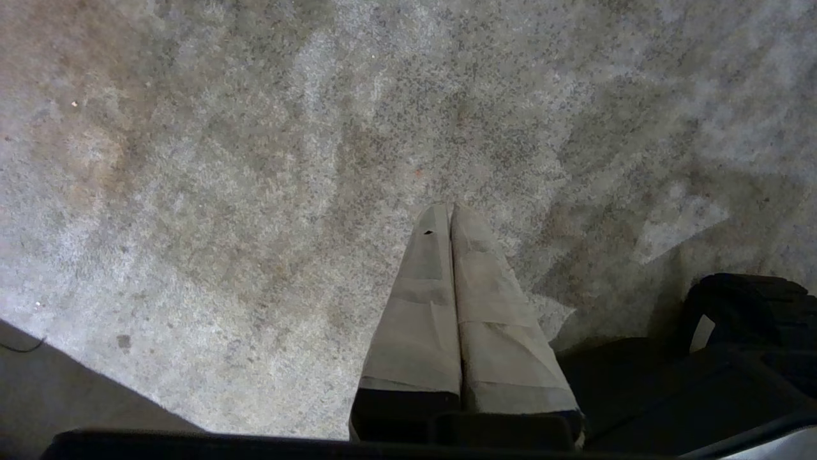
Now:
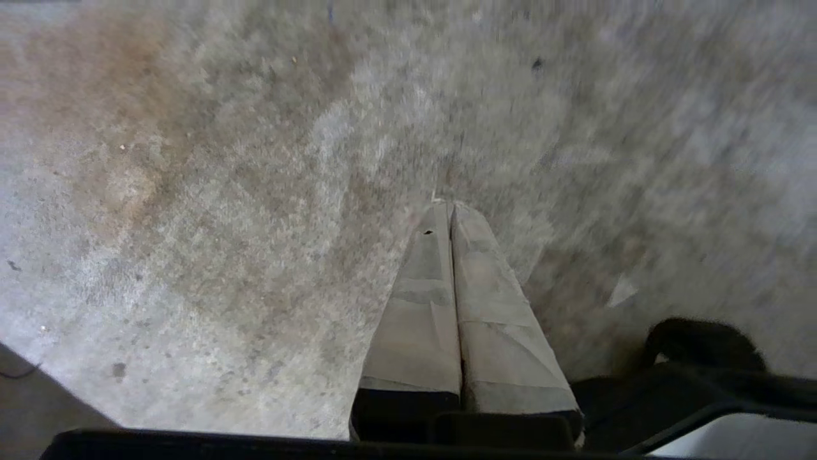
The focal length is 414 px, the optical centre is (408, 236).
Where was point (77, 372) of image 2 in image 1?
[83, 344]
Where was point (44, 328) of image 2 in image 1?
[40, 304]
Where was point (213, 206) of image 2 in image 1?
[191, 168]
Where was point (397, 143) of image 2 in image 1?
[396, 80]
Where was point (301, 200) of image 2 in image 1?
[289, 156]
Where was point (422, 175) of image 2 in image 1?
[429, 118]
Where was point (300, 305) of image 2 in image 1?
[301, 271]
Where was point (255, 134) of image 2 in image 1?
[225, 79]
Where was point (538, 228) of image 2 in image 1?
[568, 174]
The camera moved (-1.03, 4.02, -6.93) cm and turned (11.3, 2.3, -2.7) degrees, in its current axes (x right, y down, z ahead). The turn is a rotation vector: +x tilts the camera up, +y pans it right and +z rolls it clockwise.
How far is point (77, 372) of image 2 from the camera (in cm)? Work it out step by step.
In image 1: (83, 344)
Lens distortion: small
Corrected for the turn = (83, 344) rotated by (-11.3, -2.3, 2.7) degrees = (22, 425)
Disparity in x = 22 - 77 = -55 px
Pixels from centre = 22 - 408 = -386 px
Depth = (focal length * move right - pixels from centre * move ahead) / disparity = (414 * (-1.03) - (-386) * (-6.93)) / (-55) = (-426.42 - 2674.98) / (-55) = -3101.4 / (-55) = 56.4 cm
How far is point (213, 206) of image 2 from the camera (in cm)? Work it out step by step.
In image 1: (191, 168)
Lens distortion: small
Corrected for the turn = (191, 168) rotated by (-11.3, -2.3, 2.7) degrees = (174, 239)
Disparity in x = 174 - 213 = -39 px
Pixels from centre = 174 - 408 = -234 px
Depth = (focal length * move right - pixels from centre * move ahead) / disparity = (414 * (-1.03) - (-234) * (-6.93)) / (-39) = (-426.42 - 1621.62) / (-39) = -2048.04 / (-39) = 52.5 cm
